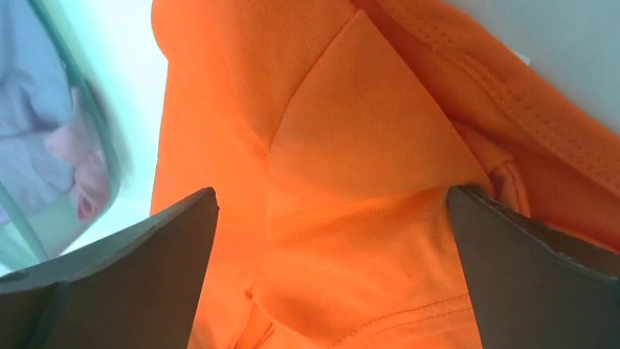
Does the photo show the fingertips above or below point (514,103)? Below.
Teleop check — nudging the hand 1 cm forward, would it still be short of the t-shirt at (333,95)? Yep.
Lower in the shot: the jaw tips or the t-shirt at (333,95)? The jaw tips.
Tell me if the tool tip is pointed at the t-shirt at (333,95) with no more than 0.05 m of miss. Yep.
